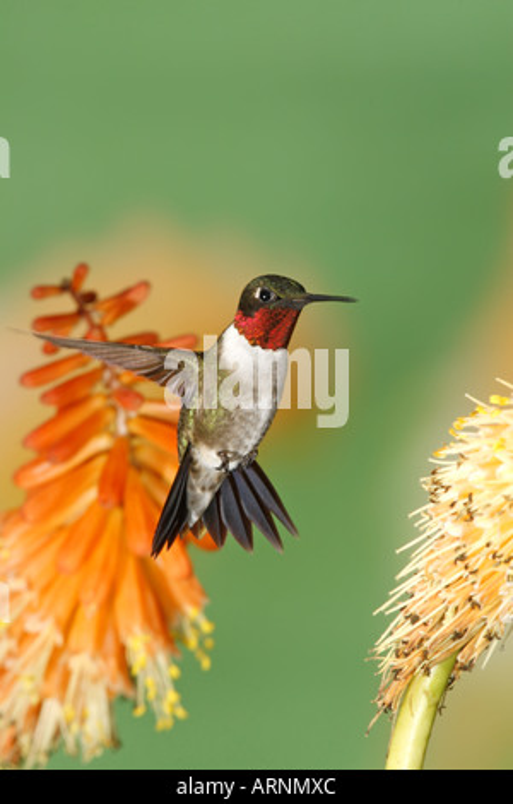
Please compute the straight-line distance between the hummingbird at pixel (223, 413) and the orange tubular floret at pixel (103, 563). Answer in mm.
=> 76 mm
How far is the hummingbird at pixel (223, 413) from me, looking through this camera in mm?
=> 374 mm
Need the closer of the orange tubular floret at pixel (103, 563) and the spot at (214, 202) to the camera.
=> The orange tubular floret at pixel (103, 563)
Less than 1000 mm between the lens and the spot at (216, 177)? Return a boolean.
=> True
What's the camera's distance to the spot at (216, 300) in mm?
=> 535 mm
